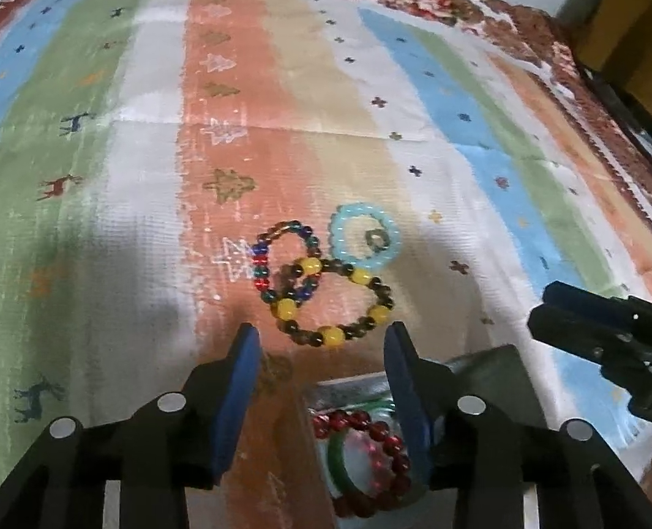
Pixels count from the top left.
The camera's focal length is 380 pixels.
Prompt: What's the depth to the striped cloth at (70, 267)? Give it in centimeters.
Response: about 21.1 centimeters

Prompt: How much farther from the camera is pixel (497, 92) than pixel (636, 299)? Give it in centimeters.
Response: about 44.2 centimeters

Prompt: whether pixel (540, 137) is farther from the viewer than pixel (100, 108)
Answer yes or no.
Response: yes

